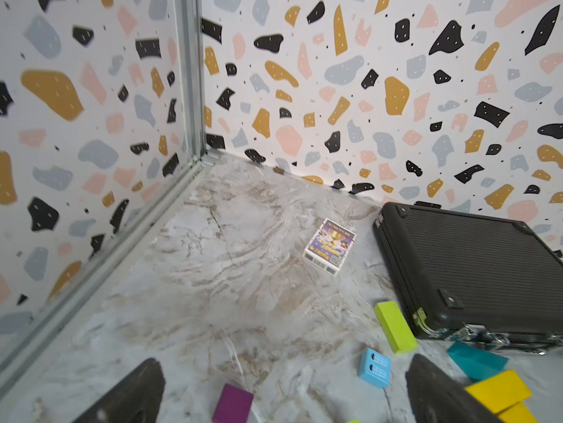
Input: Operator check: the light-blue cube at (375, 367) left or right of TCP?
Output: Right
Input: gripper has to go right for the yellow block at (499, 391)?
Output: Yes
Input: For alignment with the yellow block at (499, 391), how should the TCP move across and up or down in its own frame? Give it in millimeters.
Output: 256 mm right, then 205 mm down
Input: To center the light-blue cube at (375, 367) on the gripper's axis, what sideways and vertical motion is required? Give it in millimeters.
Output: 103 mm right, then 168 mm down
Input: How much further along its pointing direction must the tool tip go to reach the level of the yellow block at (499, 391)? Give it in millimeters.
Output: About 116 mm
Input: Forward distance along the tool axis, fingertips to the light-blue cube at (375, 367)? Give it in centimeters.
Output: About 12 cm
